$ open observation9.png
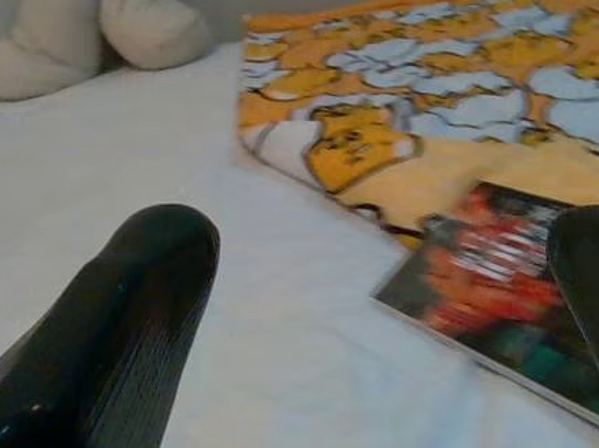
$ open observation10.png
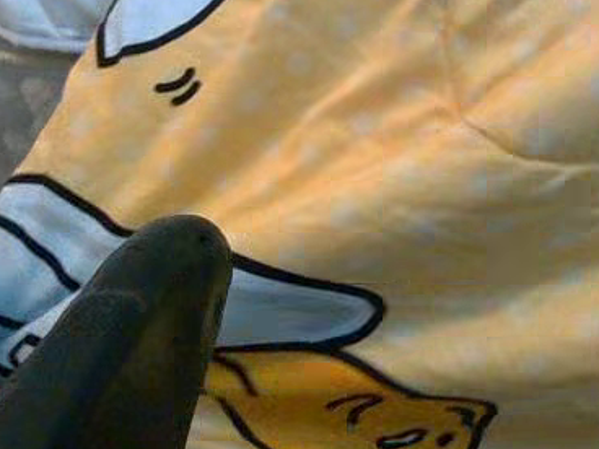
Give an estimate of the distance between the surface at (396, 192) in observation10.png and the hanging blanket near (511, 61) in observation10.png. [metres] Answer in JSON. {"estimate_m": 0.071}
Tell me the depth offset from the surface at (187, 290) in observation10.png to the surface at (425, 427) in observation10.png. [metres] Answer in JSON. {"estimate_m": 0.206}
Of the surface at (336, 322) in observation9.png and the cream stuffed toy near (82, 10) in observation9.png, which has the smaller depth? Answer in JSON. {"estimate": "surface at (336, 322) in observation9.png"}
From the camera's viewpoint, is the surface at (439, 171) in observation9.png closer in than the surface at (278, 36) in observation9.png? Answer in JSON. {"estimate": true}
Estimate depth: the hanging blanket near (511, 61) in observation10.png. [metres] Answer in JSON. {"estimate_m": 0.255}
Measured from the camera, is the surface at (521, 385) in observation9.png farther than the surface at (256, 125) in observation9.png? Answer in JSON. {"estimate": false}
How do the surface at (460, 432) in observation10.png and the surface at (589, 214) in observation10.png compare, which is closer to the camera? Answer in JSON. {"estimate": "surface at (589, 214) in observation10.png"}
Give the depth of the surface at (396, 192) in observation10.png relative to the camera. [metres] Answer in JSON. {"estimate_m": 0.260}
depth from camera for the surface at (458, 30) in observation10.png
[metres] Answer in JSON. {"estimate_m": 0.268}
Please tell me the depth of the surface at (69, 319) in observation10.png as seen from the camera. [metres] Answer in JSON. {"estimate_m": 0.075}
